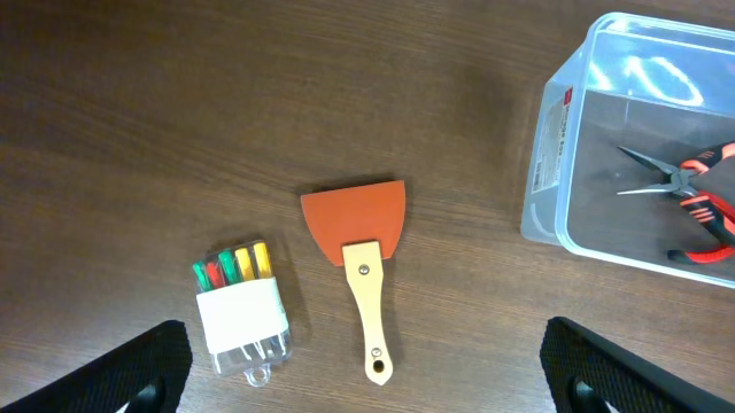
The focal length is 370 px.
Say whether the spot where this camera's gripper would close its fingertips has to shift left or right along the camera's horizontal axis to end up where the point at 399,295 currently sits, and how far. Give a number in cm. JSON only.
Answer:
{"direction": "right", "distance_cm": 3.0}

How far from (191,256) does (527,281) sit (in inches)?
12.86

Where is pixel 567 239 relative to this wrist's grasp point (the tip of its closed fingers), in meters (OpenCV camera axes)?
(0.142, -0.011, 0.168)

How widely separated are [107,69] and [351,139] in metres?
0.265

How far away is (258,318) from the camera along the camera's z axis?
0.330 m

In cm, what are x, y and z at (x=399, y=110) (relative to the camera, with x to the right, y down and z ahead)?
(3.0, -9.7, 37.5)

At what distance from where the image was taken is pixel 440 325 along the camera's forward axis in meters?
0.354

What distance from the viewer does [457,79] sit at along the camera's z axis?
37.7 centimetres

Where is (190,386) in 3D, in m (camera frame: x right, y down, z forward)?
(-0.170, 0.170, 0.351)

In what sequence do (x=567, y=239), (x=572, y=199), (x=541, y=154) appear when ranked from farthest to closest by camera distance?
(x=572, y=199), (x=541, y=154), (x=567, y=239)

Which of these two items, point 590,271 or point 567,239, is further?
point 590,271

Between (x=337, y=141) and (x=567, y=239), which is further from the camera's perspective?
(x=337, y=141)

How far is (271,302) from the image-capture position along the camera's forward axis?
0.335m

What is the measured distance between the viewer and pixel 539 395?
0.348 meters

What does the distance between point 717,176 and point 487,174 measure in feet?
0.746

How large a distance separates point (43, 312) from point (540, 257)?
485 mm

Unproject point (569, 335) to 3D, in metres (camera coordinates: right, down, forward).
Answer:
(0.045, 0.029, 0.084)

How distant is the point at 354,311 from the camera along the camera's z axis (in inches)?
14.03

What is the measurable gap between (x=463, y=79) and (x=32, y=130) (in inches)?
17.37

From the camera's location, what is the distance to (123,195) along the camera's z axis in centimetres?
36.9

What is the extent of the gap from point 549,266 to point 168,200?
37.9 cm

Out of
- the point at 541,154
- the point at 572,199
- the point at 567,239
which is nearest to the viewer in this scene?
the point at 567,239

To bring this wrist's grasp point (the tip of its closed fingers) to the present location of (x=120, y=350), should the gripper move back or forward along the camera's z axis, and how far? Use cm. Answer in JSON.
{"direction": "back", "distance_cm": 2.1}

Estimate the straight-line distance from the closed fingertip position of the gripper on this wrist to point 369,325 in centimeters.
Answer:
25.5

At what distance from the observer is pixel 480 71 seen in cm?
37.8

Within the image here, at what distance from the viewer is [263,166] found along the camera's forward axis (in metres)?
0.370

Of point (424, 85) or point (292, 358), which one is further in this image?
point (424, 85)
